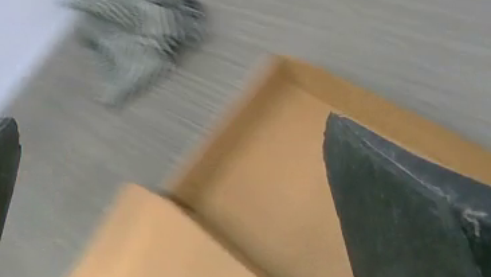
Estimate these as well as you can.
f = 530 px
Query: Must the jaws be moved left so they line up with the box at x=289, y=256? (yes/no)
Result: No
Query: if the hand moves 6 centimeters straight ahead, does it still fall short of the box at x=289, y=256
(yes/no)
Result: Yes
